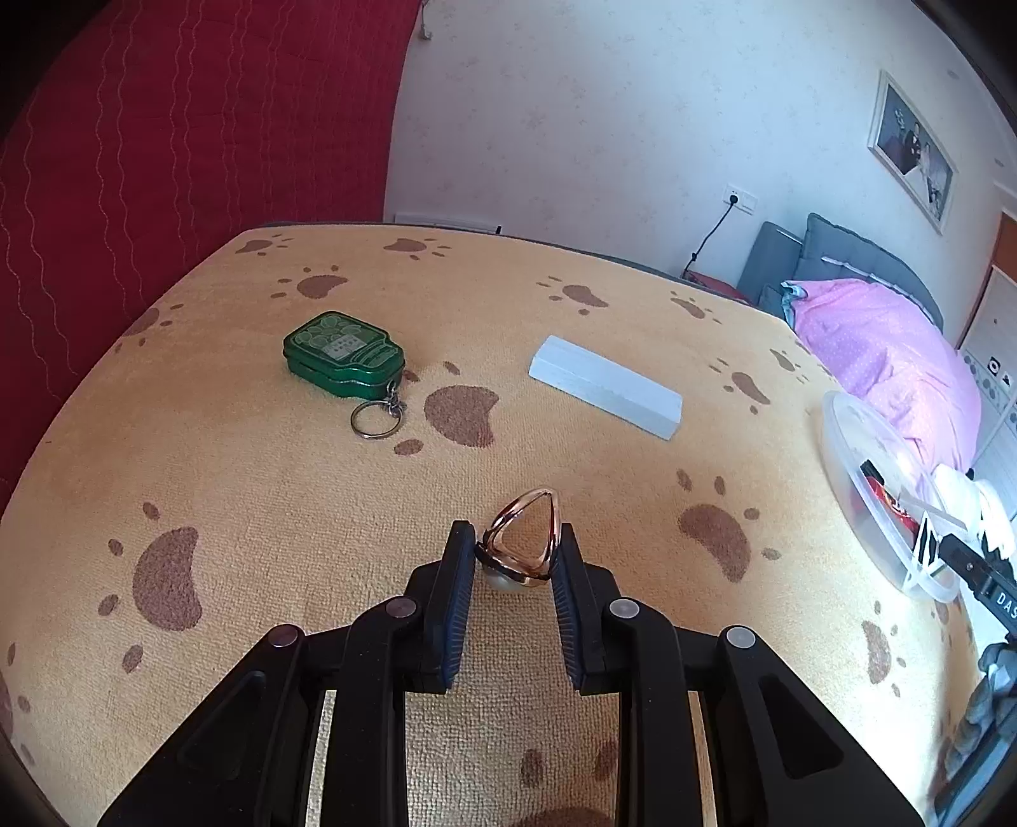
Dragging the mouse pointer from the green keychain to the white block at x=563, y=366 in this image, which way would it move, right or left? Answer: Right
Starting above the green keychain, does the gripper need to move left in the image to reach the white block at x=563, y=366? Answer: No
